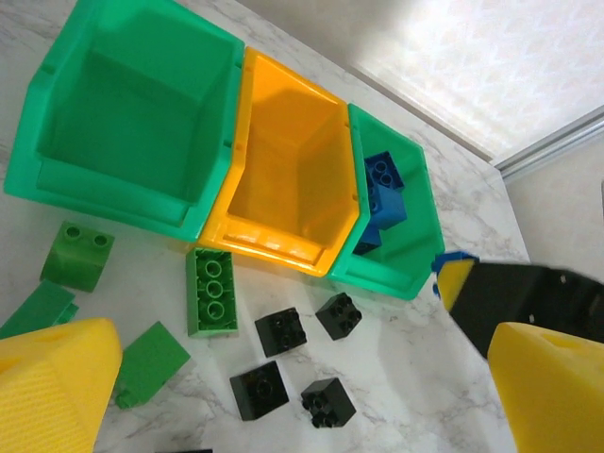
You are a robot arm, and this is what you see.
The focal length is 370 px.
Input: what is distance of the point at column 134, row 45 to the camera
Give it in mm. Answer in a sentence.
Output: Its depth is about 317 millimetres.
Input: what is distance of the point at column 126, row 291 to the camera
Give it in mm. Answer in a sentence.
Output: Its depth is about 260 millimetres.
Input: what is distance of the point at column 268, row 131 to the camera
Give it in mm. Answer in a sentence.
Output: Its depth is about 405 millimetres.
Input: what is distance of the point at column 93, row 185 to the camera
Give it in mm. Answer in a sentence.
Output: Its depth is about 235 millimetres.
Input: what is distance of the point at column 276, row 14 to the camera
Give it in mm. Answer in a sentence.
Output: Its depth is about 532 millimetres.
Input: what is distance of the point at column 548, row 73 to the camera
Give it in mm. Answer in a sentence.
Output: Its depth is about 630 millimetres.
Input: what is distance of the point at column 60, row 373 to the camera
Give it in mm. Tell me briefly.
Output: About 75 millimetres.
